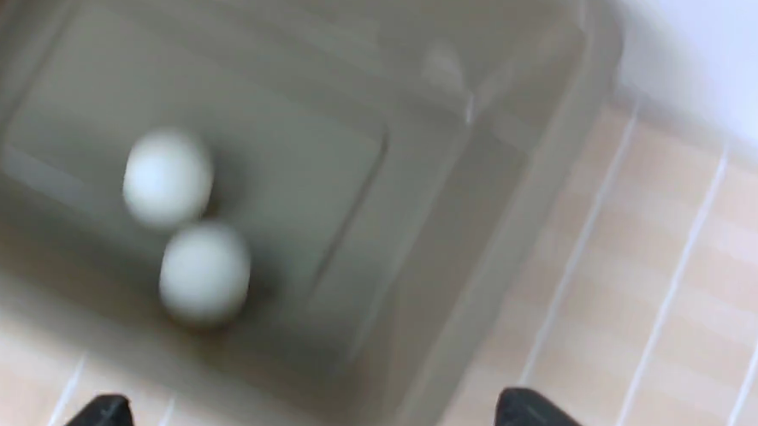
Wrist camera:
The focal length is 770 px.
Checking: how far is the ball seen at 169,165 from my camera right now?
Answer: approx. 33.8 cm
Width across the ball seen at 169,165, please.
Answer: approx. 3.8 cm
